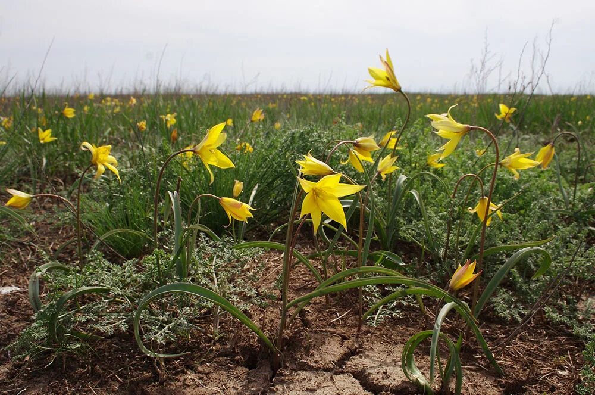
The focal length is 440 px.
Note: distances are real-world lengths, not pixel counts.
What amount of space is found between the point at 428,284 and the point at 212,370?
74 cm

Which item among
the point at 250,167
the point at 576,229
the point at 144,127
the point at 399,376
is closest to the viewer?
the point at 399,376

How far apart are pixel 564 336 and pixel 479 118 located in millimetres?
6035

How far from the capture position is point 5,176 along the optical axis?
3.15 metres

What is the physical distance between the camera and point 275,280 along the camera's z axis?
192 cm

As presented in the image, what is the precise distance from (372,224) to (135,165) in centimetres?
212

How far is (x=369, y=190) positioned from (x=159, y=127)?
2768mm

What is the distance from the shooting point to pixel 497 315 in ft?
5.78

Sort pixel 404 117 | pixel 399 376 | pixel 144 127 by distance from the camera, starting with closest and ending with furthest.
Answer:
1. pixel 399 376
2. pixel 144 127
3. pixel 404 117

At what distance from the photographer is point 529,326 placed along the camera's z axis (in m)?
1.73

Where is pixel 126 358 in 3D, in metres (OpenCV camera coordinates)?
(-0.57, 0.54, 1.48)

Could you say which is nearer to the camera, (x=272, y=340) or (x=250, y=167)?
(x=272, y=340)

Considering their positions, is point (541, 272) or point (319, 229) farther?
point (319, 229)

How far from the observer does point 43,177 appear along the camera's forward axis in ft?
11.1

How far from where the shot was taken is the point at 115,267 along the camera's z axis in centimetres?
156

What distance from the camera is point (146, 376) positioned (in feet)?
4.61

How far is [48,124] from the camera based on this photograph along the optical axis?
391 centimetres

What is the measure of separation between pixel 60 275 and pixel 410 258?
1.50m

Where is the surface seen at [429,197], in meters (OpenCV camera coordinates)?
(0.68, 0.00, 2.28)

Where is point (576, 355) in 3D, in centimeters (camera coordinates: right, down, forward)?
(98, 56, 156)

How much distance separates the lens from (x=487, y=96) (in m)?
11.2

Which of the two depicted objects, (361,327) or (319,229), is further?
(319,229)

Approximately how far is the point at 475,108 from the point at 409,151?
4.24m
